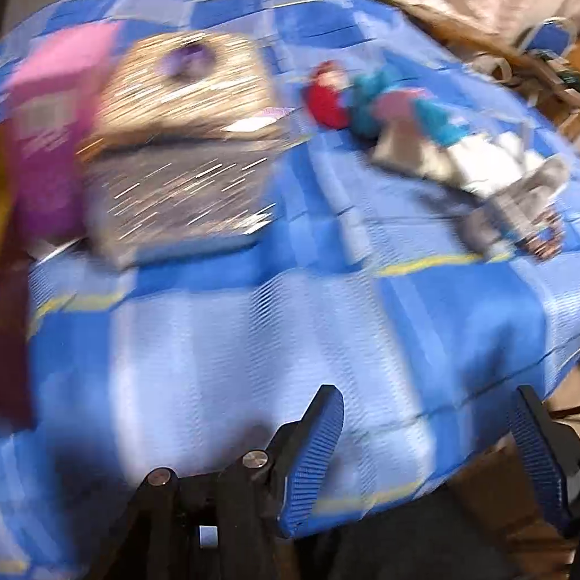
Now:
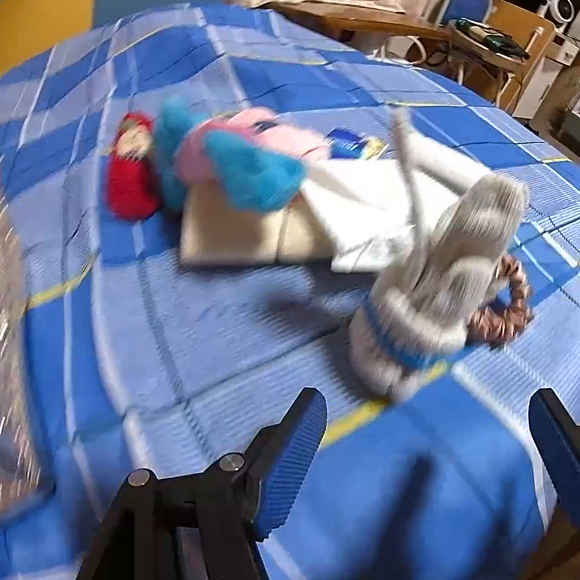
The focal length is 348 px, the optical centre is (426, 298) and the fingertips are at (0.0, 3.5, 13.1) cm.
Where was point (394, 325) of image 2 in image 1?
[498, 212]
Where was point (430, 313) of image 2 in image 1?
[522, 207]
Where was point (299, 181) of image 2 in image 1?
[461, 137]
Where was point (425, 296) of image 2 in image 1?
[521, 199]
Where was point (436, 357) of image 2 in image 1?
[514, 235]
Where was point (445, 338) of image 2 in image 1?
[526, 222]
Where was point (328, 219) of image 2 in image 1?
[462, 164]
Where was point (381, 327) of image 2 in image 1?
[489, 214]
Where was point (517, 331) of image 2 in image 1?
[549, 255]
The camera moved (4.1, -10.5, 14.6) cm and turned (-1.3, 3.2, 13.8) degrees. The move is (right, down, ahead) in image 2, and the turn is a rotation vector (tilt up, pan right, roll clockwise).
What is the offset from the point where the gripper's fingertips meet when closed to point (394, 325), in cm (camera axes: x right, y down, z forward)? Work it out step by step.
Same point in image 1: (498, 212)
Lens distortion: too large to triangulate
Estimated depth ≈ 14.4 cm
Right of the camera = (x - centre x) · depth / focal length = (394 - 426) · 14.4 / 348 = -1.3 cm
Down from the camera = (y - centre y) · depth / focal length = (325 - 298) · 14.4 / 348 = 1.1 cm
From the fingertips = (right, down, depth) - fingertips = (-1.3, 1.1, 14.4) - (0.0, 3.5, 13.1) = (-1.3, -2.4, 1.3) cm
Would closing now pinch that exact spot? no
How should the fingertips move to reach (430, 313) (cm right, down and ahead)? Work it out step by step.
Same point in image 1: (522, 207)
Lens distortion: too large to triangulate
Estimated depth ≈ 14.1 cm
Right of the camera = (x - centre x) · depth / focal length = (430 - 426) · 14.1 / 348 = 0.2 cm
Down from the camera = (y - centre y) · depth / focal length = (313 - 298) · 14.1 / 348 = 0.6 cm
From the fingertips = (right, down, depth) - fingertips = (0.2, 0.6, 14.1) - (0.0, 3.5, 13.1) = (0.2, -2.9, 1.0) cm
Would closing now pinch that exact spot? no
